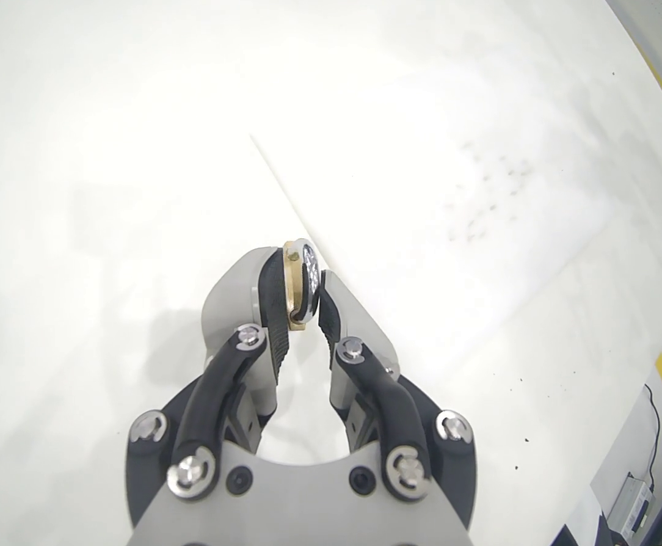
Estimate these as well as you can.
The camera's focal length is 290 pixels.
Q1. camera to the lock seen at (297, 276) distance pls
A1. About 119 millimetres

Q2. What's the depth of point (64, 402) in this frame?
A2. About 126 millimetres

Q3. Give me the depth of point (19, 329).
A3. About 124 millimetres

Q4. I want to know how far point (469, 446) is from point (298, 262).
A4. About 83 millimetres

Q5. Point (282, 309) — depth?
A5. About 111 millimetres

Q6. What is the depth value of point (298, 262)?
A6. About 121 millimetres

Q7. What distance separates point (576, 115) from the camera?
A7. About 318 millimetres

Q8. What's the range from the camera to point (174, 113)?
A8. About 168 millimetres

